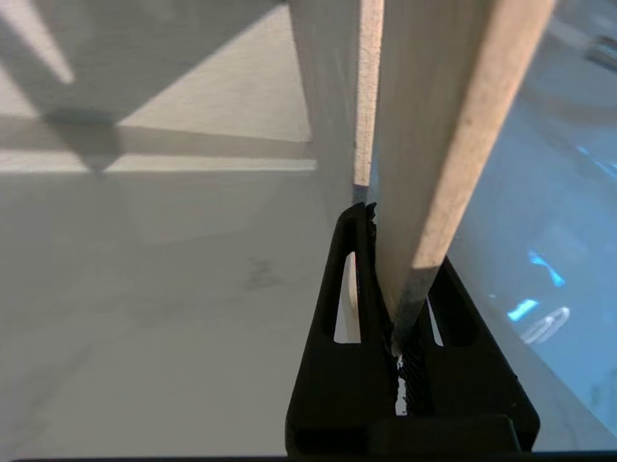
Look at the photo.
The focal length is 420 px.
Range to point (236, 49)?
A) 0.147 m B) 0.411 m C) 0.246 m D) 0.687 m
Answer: B
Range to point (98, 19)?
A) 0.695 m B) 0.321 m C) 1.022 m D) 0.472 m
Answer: B
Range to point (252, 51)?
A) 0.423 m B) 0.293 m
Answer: A
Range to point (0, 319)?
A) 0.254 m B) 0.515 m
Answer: A
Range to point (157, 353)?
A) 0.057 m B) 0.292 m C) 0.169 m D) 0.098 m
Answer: B
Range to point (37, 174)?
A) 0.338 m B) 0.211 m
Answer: A
